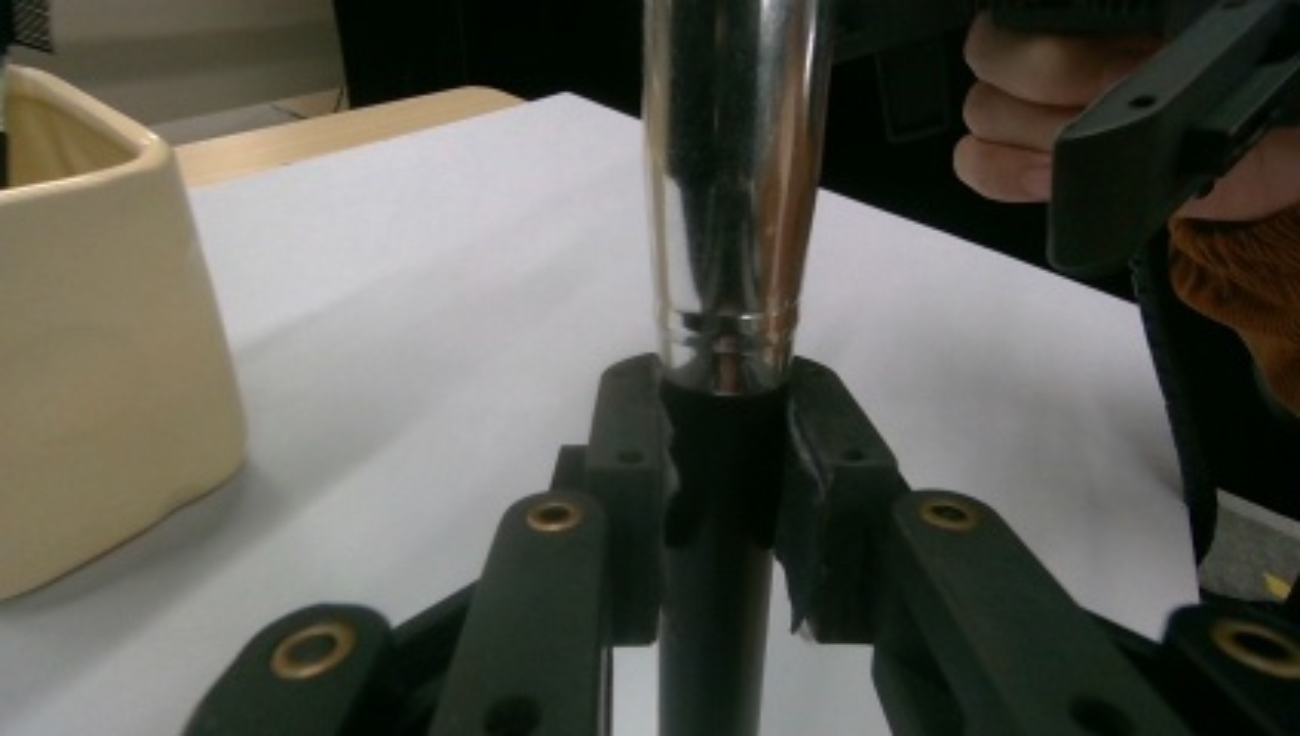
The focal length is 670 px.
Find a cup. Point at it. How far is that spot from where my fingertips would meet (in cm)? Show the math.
Where the fingertips would meet: pixel (707, 412), depth ≈ 11.4 cm
Cup: pixel (93, 335), depth ≈ 15.3 cm
Forward = object depth − fingertip depth = 15.3 − 11.4 = 3.9 cm
Right of the fingertips ≈ -13.9 cm
Down from the fingertips ≈ -1.5 cm
Total distance = √(forward² + right² + down²) = √(3.9² + (-13.9)² + (-1.5)²) = 14.5 cm
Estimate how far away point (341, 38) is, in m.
1.202
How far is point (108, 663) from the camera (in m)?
0.167
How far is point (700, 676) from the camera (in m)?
0.094
